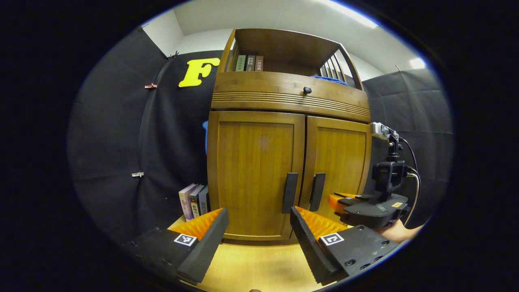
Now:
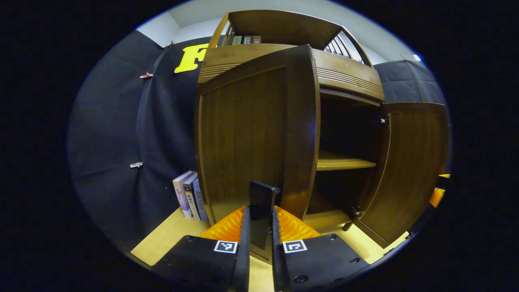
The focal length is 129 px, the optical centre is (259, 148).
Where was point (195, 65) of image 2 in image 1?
[199, 81]
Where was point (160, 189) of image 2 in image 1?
[160, 199]
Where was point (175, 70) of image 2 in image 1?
[179, 84]
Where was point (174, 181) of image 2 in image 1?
[180, 192]
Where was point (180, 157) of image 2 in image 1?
[182, 170]
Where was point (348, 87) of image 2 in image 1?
[338, 113]
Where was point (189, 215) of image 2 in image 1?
hidden
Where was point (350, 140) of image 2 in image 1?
hidden
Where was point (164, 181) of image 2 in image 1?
[164, 191]
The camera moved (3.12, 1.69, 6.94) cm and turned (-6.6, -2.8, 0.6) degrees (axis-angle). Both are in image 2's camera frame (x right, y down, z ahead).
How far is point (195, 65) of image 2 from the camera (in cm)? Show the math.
Same point in image 1: (199, 81)
Lens distortion: too large to triangulate
Estimated depth: about 63.7 cm
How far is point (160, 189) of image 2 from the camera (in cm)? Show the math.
Same point in image 1: (160, 199)
Lens distortion: too large to triangulate
Estimated depth: about 76.4 cm
